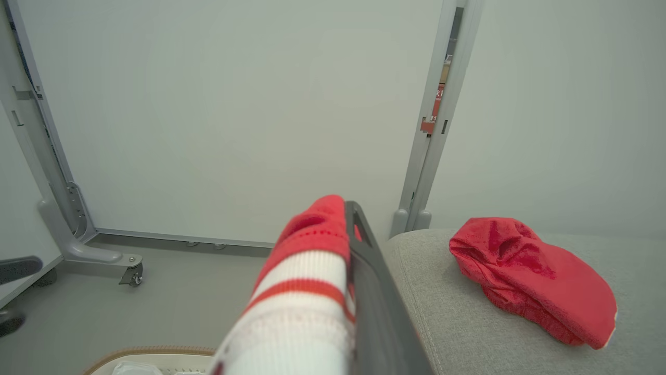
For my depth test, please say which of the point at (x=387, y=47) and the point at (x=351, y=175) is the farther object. the point at (x=351, y=175)
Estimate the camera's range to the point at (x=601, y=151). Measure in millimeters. 643 mm
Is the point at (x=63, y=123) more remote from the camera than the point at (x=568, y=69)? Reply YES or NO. YES
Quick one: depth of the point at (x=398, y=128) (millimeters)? 648 mm
